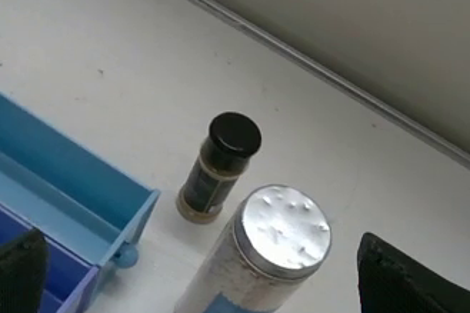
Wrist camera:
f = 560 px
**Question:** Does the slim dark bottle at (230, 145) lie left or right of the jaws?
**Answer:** Right

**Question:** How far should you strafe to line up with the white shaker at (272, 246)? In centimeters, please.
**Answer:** Right by 3.3 cm

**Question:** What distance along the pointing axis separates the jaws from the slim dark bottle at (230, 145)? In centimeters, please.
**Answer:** 19.6 cm

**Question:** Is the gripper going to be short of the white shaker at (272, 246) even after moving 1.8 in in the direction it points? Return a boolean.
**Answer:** True

